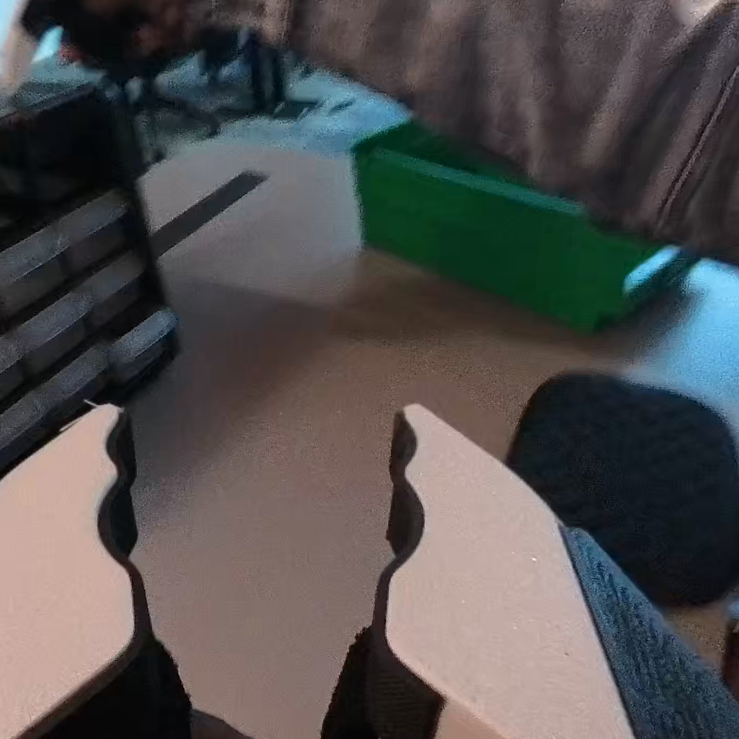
Q: What's the distance from my viewpoint to the table near column 285, row 300? Roughly is fine. Tell me briefly.
A: 23 in, roughly.
Q: Where along the depth axis is the green bin near column 495, row 232, counting from the camera? Roughly is fine. Tell me briefly.
A: Depth: 21 in.
Q: The spot at column 506, row 422 nearer to the lens than the spot at column 640, row 190? Return a boolean.
A: False
Q: At what distance from the camera does the spot at column 624, row 523 appear? Roughly is fine. Tell me briefly.
A: I'd say 14 in.
Q: From this vantage point, how far off is the spot at column 173, row 205? Roughly is fine. Tell me briefly.
A: Estimated at 30 in.
Q: the spot at column 729, row 298 further from lens than the black office chair seat near column 638, row 488
Return a boolean.
A: True
